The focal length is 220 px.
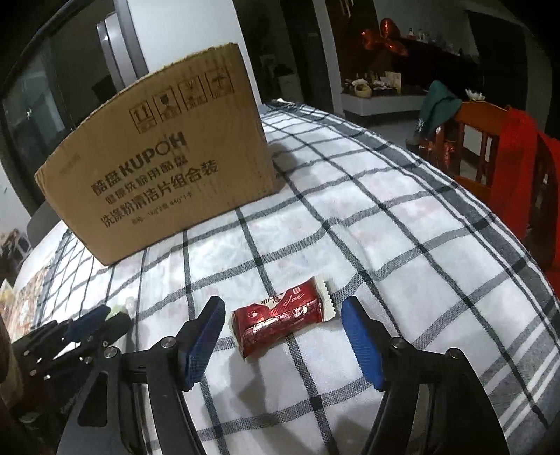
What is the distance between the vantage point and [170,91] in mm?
114

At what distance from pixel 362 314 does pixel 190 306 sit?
121mm

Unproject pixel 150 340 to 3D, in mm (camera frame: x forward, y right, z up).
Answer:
(131, -103, -77)

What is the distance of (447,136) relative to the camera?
298 mm

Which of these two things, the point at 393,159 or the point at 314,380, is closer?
the point at 314,380

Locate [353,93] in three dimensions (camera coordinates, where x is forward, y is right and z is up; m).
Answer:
(1.749, 0.720, 1.511)

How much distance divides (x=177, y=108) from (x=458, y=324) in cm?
24.5

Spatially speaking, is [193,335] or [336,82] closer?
[193,335]

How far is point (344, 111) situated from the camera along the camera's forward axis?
2110mm

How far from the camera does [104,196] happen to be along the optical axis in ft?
0.480

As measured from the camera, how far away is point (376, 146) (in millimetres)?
246

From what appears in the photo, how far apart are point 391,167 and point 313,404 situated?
0.761ft

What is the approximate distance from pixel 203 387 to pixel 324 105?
3.122m

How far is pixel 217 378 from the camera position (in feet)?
0.354

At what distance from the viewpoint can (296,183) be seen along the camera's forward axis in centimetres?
22.0

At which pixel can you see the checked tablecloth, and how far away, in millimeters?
(384, 224), 160 millimeters

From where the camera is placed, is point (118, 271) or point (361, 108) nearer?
point (118, 271)

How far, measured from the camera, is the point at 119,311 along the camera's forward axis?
145 mm
